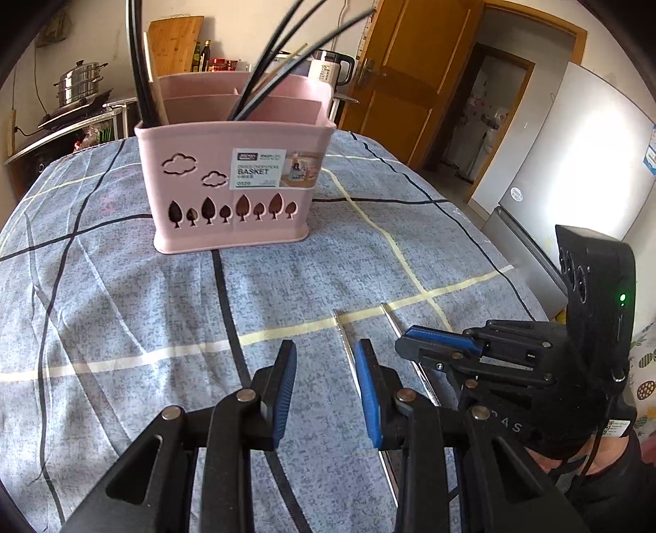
(1) I need to know if the surface at column 397, row 337 is closer than 91 millimeters to the camera.
Solution: No
(2) In this photo, does the surface at column 336, row 406 lie less than 310 millimeters from the point the shot was taken from?
Solution: Yes
(3) The surface at column 365, row 298: less than 500 millimeters from camera?
Solution: Yes
(4) Compared with the surface at column 136, row 379, is the surface at column 438, row 455 farther from the camera?
Solution: No
(5) The surface at column 136, row 379 is how far from the surface at column 438, row 455? Give it in mm. Reply in plain English.
Solution: Around 158 millimeters.
